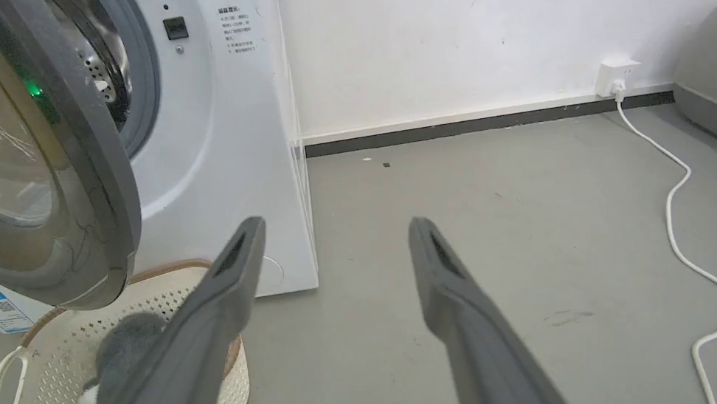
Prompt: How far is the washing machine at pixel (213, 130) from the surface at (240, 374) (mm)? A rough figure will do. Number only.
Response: 325

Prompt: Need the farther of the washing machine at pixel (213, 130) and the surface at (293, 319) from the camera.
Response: surface at (293, 319)

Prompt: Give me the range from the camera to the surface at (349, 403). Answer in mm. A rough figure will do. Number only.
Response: 522

